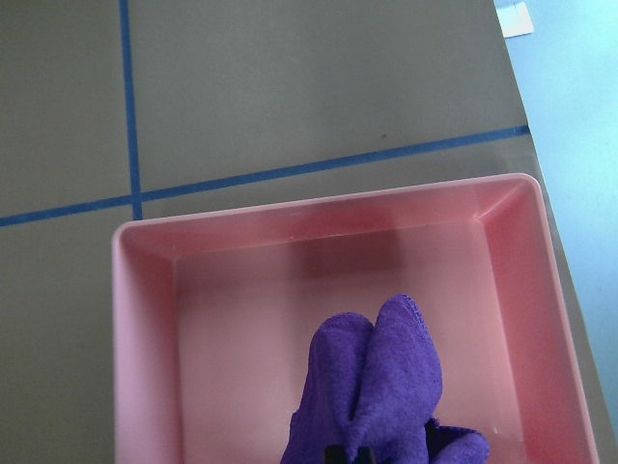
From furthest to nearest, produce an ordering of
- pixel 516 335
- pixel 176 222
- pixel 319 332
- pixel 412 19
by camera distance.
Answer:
pixel 412 19
pixel 516 335
pixel 176 222
pixel 319 332

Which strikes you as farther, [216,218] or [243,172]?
[243,172]

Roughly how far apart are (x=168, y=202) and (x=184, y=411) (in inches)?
7.96

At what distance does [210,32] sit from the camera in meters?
0.494

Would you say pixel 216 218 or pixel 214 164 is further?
pixel 214 164

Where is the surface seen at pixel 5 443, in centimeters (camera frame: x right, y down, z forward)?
(-28.7, 20.0, 41.7)

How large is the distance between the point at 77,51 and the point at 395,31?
1.161 feet

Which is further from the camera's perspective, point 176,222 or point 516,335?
point 516,335

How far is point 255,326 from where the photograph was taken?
1.382 feet

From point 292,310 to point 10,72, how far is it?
0.417 m

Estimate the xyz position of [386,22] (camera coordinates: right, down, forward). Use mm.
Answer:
(83, -224, 482)

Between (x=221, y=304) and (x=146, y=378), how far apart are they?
3.80 inches

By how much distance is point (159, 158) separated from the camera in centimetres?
46.7

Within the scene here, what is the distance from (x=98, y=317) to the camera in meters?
0.437

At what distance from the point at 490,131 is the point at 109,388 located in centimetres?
44.6

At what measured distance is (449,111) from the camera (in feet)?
1.495

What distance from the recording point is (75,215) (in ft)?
1.512

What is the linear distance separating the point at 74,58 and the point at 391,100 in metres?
0.355

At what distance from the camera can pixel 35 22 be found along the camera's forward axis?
513 mm

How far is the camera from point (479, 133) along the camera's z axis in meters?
0.449

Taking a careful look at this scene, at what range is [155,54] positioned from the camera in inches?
19.42

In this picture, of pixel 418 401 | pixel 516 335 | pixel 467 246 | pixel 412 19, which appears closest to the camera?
pixel 418 401

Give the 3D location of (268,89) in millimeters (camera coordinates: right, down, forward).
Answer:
(-44, -150, 475)
